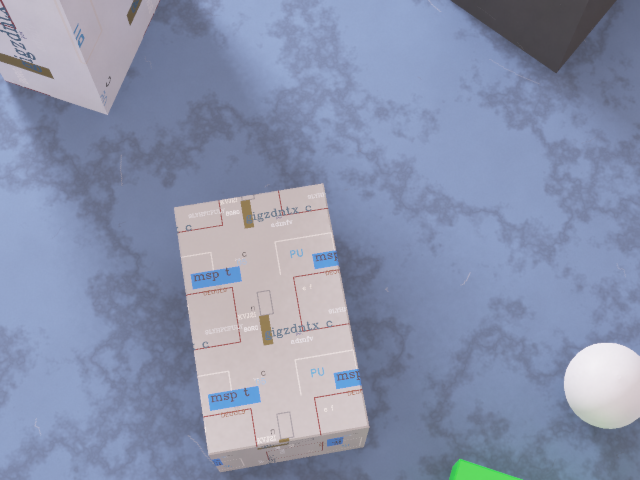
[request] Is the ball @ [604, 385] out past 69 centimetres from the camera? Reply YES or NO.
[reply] NO.
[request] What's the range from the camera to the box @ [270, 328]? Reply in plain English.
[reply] That's 51.7 centimetres.
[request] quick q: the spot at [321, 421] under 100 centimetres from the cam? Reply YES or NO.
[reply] YES.
